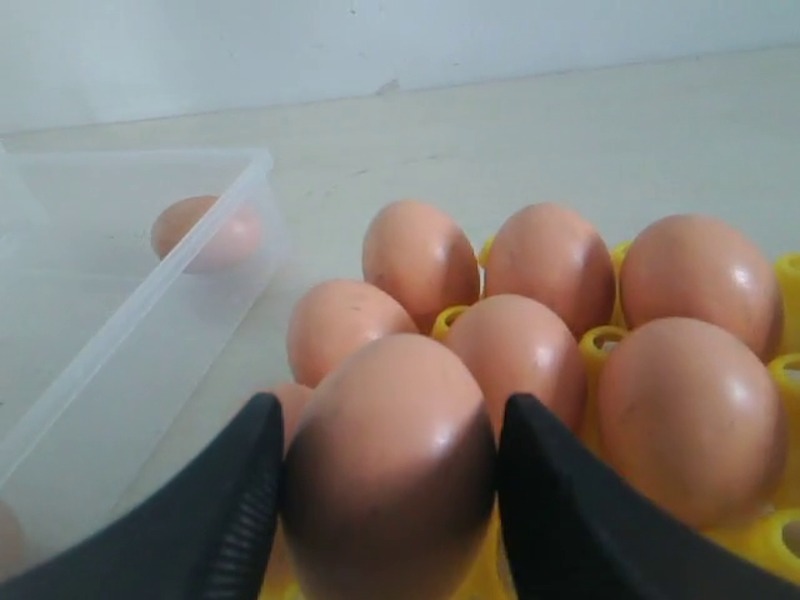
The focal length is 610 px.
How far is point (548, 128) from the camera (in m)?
0.39
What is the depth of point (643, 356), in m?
0.14
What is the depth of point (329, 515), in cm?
9.9
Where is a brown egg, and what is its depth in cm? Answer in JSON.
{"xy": [390, 488], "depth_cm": 9.6}
